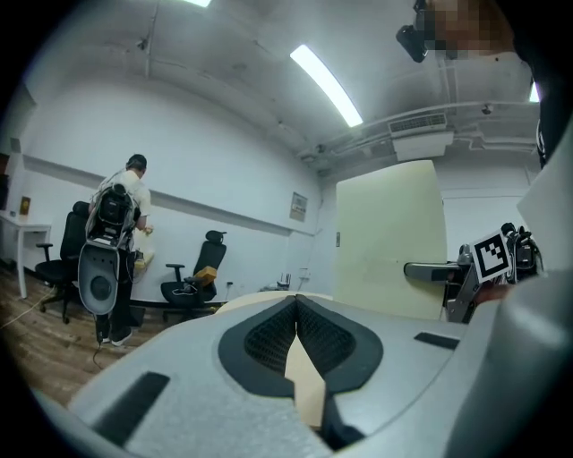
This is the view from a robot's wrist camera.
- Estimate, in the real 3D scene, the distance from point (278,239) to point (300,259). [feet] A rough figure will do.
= 2
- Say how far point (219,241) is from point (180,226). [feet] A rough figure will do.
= 2
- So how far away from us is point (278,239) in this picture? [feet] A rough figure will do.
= 8
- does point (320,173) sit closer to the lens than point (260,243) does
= No
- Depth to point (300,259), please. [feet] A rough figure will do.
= 9
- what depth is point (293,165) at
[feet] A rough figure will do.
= 8
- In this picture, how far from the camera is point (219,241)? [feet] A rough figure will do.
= 5
